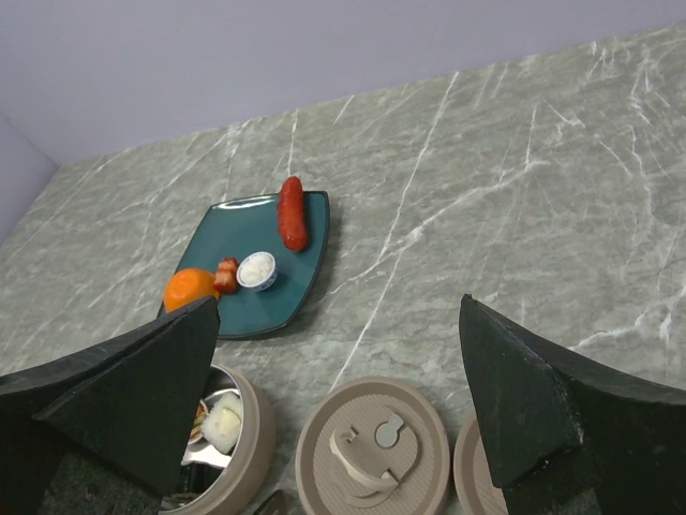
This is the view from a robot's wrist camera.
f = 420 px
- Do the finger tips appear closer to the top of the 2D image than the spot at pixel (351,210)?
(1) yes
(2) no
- (2)
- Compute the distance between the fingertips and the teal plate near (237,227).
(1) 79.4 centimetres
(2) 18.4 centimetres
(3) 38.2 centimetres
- (3)
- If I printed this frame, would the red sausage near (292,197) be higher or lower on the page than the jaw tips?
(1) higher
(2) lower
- (1)
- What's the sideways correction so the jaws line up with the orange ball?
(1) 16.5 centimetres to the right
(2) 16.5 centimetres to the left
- (2)
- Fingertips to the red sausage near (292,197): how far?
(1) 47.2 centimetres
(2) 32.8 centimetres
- (2)
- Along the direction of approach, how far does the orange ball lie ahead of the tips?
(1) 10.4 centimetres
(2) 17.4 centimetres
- (2)
